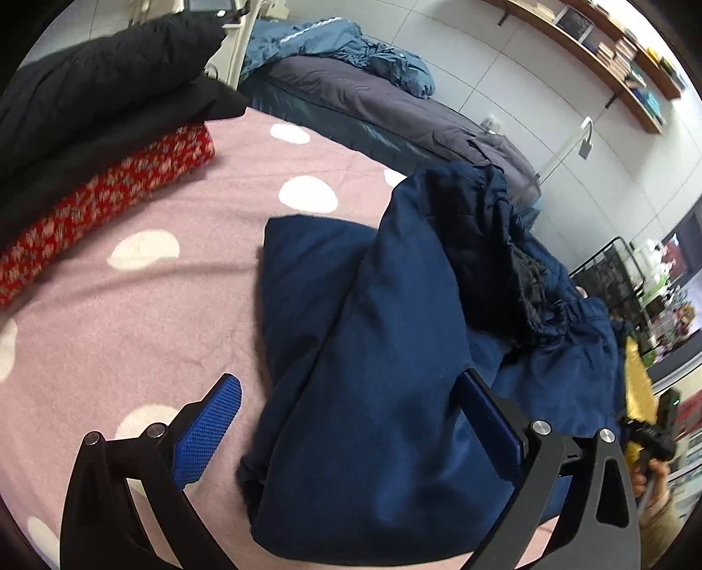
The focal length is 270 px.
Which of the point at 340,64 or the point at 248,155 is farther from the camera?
the point at 340,64

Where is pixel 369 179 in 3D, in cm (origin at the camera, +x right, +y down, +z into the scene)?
(2.6, -17.2, 37.5)

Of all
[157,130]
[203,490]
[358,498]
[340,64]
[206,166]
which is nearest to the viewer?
[358,498]

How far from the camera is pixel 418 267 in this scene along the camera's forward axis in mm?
131

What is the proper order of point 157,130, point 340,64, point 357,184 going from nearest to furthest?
point 157,130, point 357,184, point 340,64

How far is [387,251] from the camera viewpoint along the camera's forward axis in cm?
13.1

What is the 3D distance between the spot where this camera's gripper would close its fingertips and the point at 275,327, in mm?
57

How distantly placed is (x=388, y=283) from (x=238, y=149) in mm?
300

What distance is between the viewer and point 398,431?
0.094 metres

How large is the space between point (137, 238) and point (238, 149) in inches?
7.45

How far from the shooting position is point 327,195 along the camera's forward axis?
1.015 ft

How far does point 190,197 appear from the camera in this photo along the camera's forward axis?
0.218 m

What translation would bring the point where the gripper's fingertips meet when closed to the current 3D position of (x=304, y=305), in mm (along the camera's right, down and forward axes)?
(-28, -28, 29)

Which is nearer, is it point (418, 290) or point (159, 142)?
point (418, 290)

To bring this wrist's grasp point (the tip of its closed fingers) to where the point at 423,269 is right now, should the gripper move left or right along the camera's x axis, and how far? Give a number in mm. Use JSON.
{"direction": "right", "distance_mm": 36}

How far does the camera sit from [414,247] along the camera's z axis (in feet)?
0.446

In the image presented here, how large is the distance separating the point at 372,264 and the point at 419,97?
1.322 metres

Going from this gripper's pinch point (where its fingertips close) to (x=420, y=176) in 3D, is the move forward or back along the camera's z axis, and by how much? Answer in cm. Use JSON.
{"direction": "forward", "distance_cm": 2.3}

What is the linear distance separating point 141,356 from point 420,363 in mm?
170

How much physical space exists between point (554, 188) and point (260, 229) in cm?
148.4

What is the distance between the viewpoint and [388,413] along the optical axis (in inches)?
3.81

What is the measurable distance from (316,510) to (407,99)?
117.6cm

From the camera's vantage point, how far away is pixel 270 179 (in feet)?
0.931

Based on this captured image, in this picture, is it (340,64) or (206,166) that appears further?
(340,64)

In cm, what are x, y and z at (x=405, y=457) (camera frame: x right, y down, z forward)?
(2.1, 6.3, 8.9)

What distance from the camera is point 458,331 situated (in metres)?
0.122

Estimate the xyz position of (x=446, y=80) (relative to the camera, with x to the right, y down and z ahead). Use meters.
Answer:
(0.523, -1.185, 1.067)
